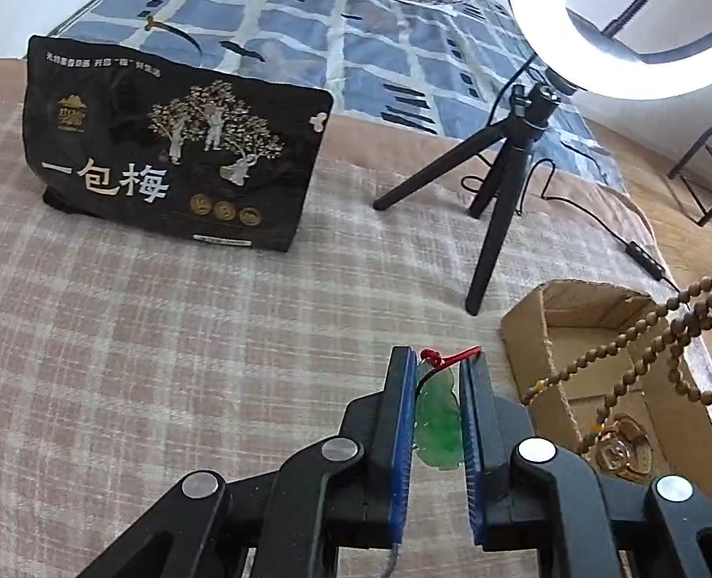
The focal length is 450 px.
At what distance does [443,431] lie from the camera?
0.358 ft

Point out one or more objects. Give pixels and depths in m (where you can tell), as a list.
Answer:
- green jade pendant [438,425]: 0.111 m
- tripod [499,183]
- checked beige blanket [68,343]: 0.266 m
- red cord [466,355]
- open cardboard box [587,314]: 0.400 m

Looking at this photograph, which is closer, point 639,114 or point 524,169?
point 524,169

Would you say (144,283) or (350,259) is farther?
(350,259)

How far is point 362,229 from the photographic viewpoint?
41.3 cm

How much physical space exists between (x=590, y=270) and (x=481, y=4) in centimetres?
112.0

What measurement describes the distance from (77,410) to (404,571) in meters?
0.230

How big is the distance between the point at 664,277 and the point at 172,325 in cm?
61.3

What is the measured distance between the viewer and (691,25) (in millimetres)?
1251

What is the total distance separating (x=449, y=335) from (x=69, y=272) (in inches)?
12.24

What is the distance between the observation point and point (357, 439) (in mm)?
90

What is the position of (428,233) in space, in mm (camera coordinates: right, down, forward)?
(70, -55, 436)

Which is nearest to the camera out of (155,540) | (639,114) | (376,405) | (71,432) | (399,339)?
(155,540)

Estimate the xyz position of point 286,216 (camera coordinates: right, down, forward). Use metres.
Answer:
(-0.052, -0.053, 0.330)

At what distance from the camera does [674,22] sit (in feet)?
4.131

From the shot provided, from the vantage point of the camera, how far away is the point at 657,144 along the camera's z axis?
1777 mm

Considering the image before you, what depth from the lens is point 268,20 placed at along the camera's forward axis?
641mm

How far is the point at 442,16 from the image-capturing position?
92.9cm
